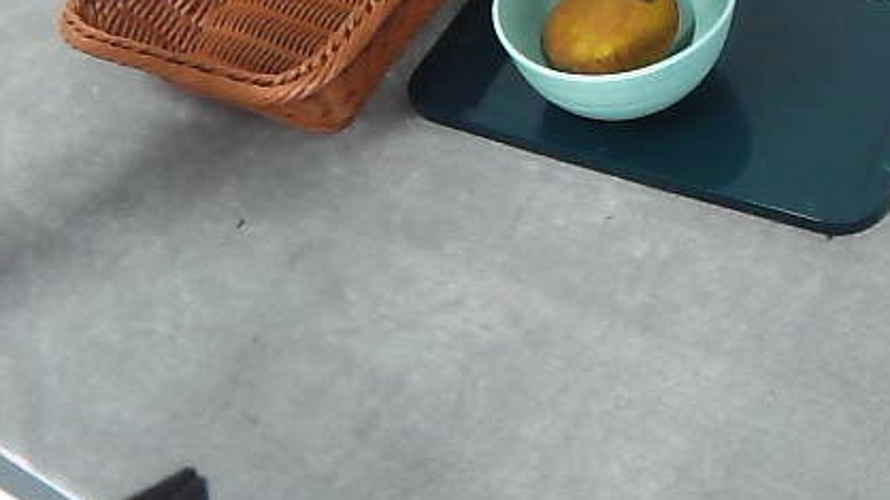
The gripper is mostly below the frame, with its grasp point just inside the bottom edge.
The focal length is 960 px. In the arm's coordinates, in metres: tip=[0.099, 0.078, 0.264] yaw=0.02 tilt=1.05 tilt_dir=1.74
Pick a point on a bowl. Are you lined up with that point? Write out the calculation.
Bowl: at (682, 77)
Spot straight below the gripper: below the picture
Error right in the picture ~ 0.010 m
Error up in the picture ~ 0.294 m
Picture right, in the arm's axes = (cos(yaw), sin(yaw)) = (cos(0.02), sin(0.02)) = (1.000, 0.020)
Picture up, in the arm's axes = (-sin(yaw), cos(yaw)) = (-0.020, 1.000)
Move = error right * picture right + error up * picture up = 0.010 * (1.000, 0.020) + 0.294 * (-0.020, 1.000) = (0.004, 0.294) m
Goal = tip + move = (0.099, 0.078) + (0.004, 0.294) = (0.103, 0.372) m
Length of the move = sqrt(0.004**2 + 0.294**2) = 0.294 m
Lined up (within 0.02 m)? 0.294 >= 0.02, so no
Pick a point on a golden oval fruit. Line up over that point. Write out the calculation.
Golden oval fruit: at (612, 24)
Spot straight below the gripper: below the picture
Error right in the picture ~ -0.021 m
Error up in the picture ~ 0.323 m
Picture right, in the arm's axes = (cos(yaw), sin(yaw)) = (cos(0.02), sin(0.02)) = (1.000, 0.020)
Picture up, in the arm's axes = (-sin(yaw), cos(yaw)) = (-0.020, 1.000)
Move = error right * picture right + error up * picture up = -0.021 * (1.000, 0.020) + 0.323 * (-0.020, 1.000) = (-0.027, 0.323) m
Goal = tip + move = (0.099, 0.078) + (-0.027, 0.323) = (0.072, 0.401) m
Length of the move = sqrt((-0.027)**2 + 0.323**2) = 0.324 m
Lined up before moving (within 0.02 m)? 0.324 >= 0.02, so no
